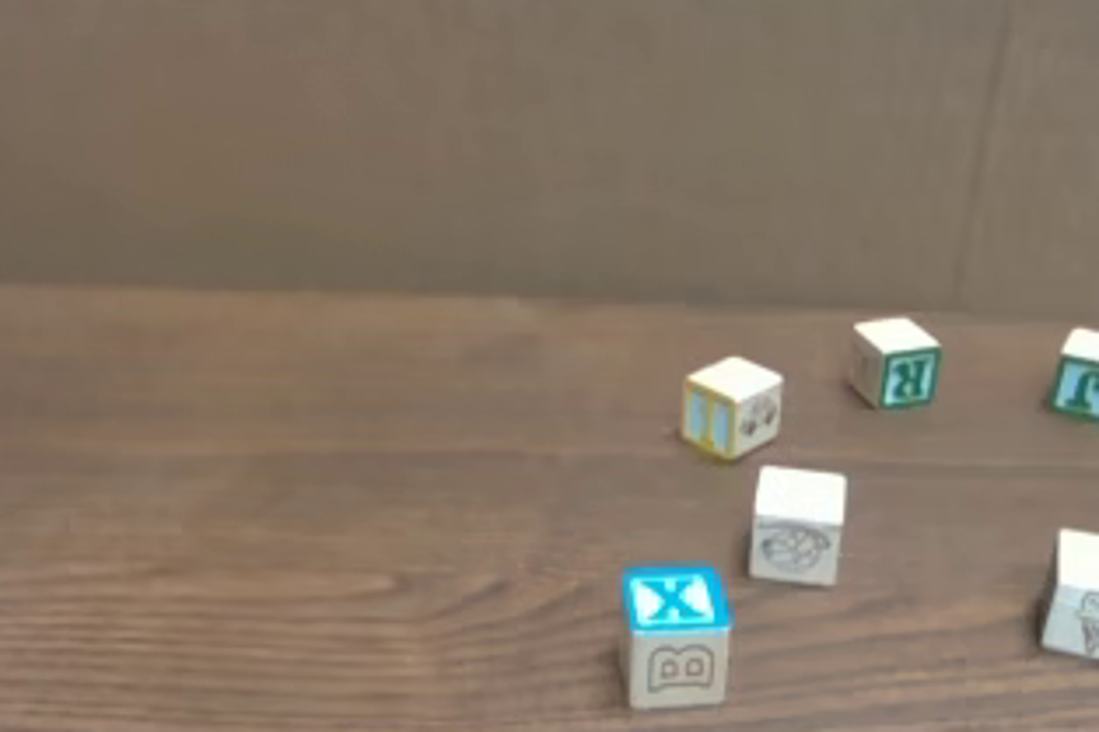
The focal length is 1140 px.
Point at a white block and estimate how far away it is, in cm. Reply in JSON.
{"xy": [796, 495], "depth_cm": 39.8}
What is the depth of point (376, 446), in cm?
48.0
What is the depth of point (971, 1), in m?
0.542
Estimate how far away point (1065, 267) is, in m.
0.608
